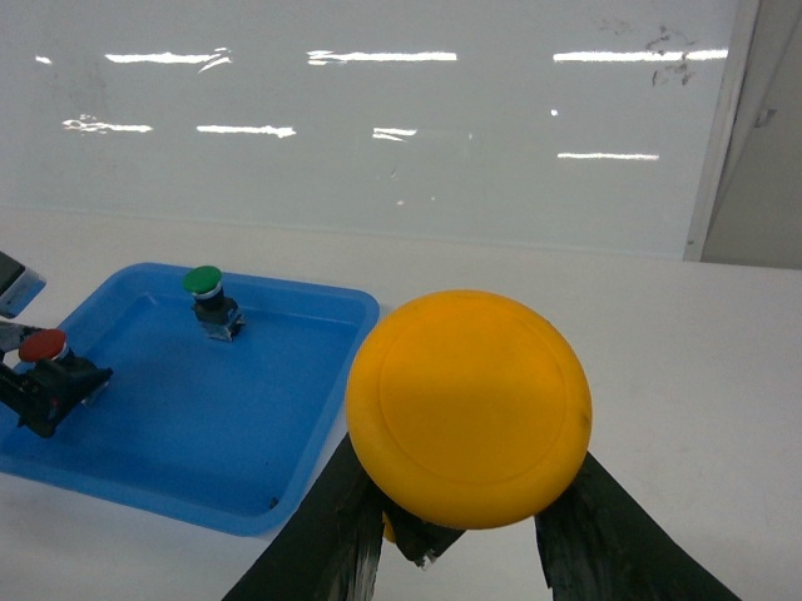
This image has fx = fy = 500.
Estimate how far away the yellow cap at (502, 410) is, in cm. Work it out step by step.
Real size ≈ 3.6 cm
Opposite edges: (346, 410), (590, 410)
Size in pixels = 590 − 346 = 244 px
Depth = focal length × real size ÷ size in pixels = 500 × 3.6 ÷ 244 = 7.4 cm
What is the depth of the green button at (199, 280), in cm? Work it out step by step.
Real size ≈ 3.2 cm
Opposite edges: (190, 290), (214, 266)
Size in pixels = √((214 − 190)² + (290 − 266)²) = 34 px
Depth = focal length × real size ÷ size in pixels = 500 × 3.2 ÷ 34 = 47.1 cm
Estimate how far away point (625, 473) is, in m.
0.39
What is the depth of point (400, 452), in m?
0.07
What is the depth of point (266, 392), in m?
0.47
